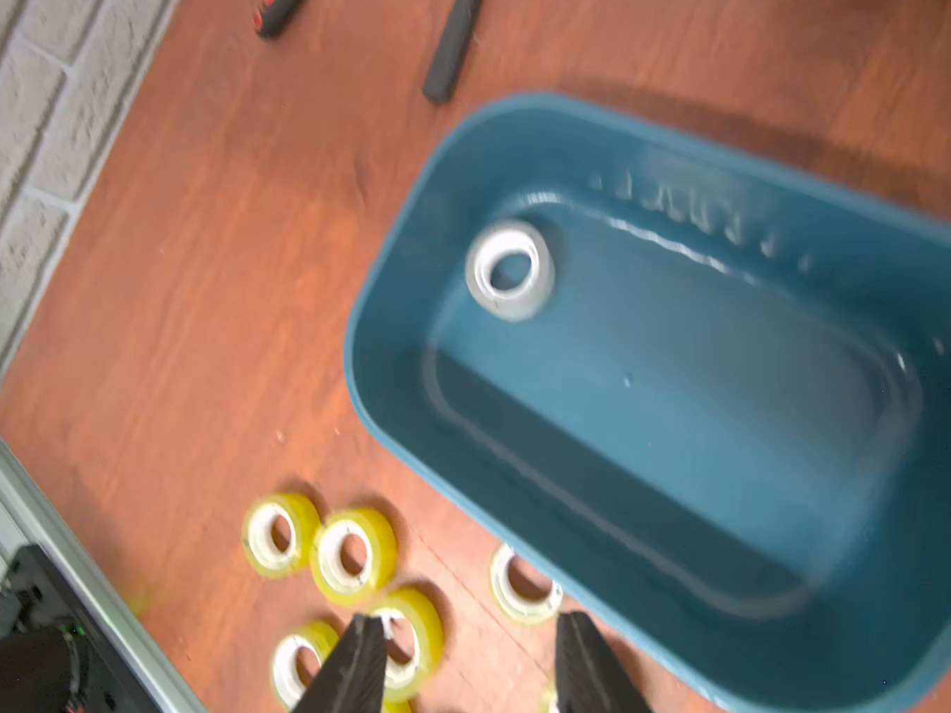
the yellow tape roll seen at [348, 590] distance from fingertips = 19.8 cm.
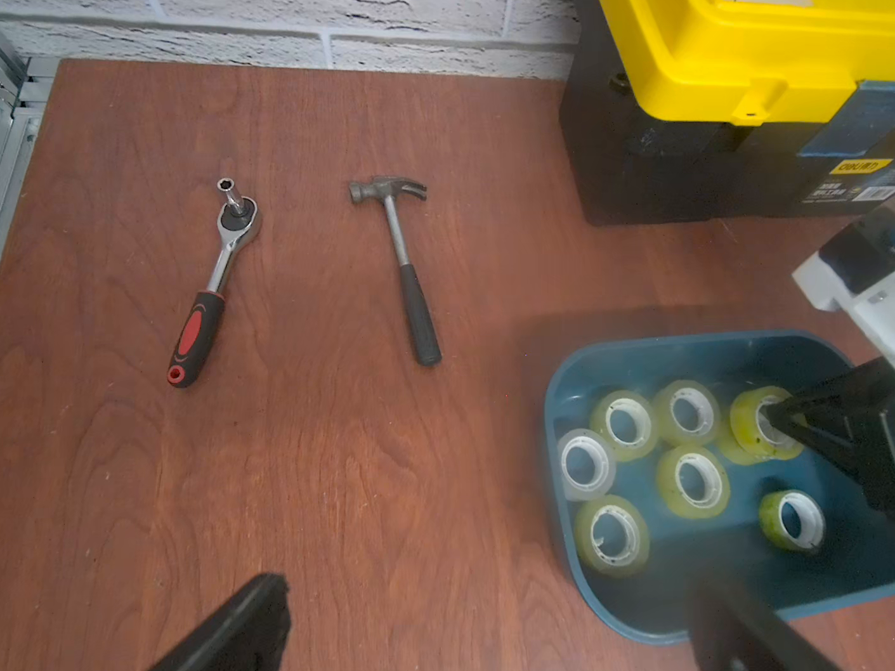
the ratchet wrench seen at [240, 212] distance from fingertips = 35.4 cm.
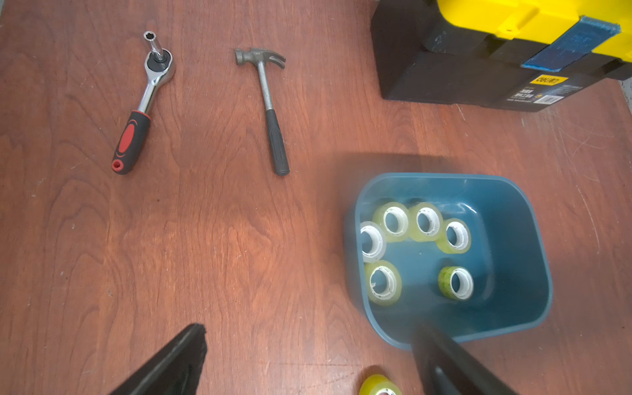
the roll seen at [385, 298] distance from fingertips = 20.4 cm.
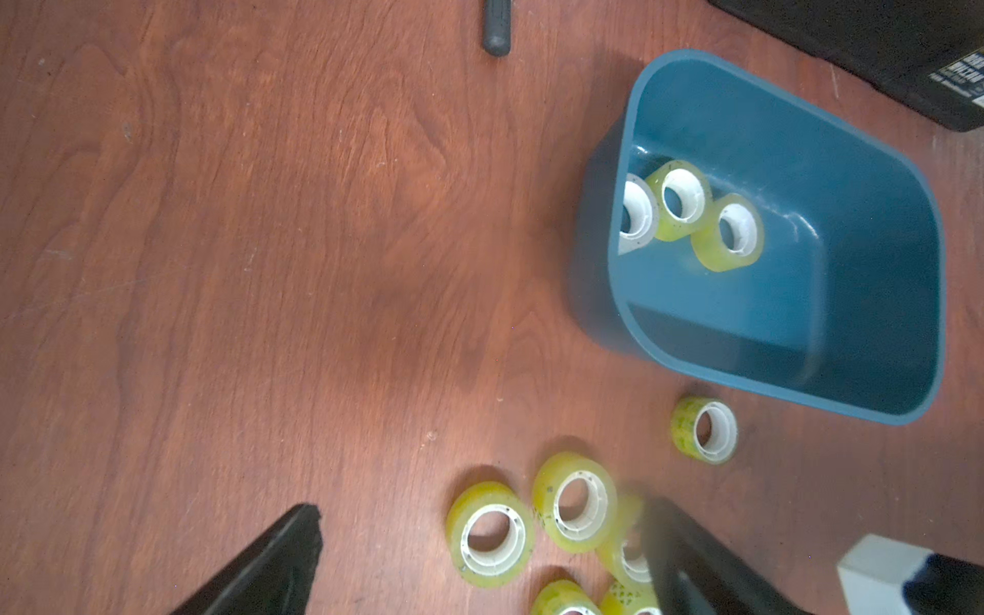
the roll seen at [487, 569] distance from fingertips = 12.2 cm.
